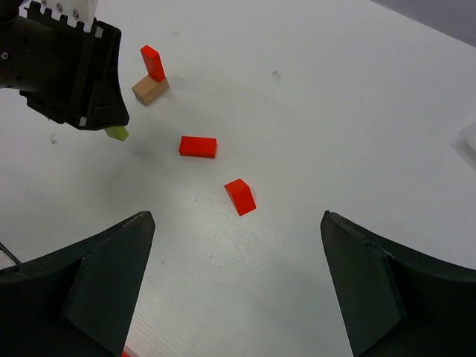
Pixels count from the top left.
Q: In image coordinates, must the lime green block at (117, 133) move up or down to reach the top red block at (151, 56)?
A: Up.
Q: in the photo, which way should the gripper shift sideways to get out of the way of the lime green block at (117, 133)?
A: Right.
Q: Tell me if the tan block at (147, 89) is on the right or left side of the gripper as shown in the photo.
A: Left.
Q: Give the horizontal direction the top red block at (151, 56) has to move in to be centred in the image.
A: Right.
